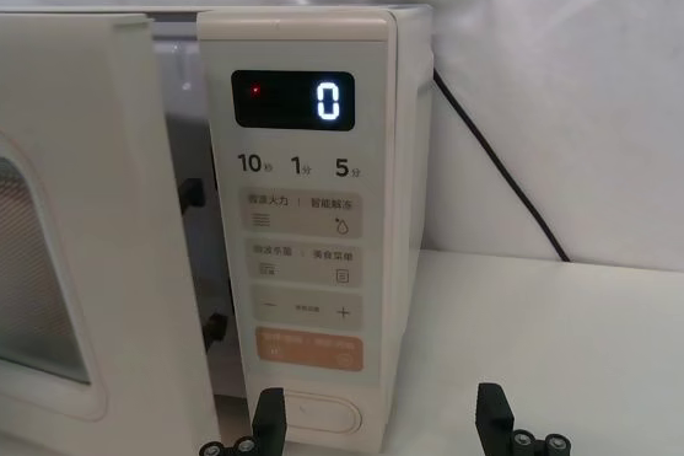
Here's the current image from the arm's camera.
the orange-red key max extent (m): 0.058
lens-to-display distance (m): 0.200
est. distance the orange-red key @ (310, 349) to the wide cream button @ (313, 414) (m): 0.048
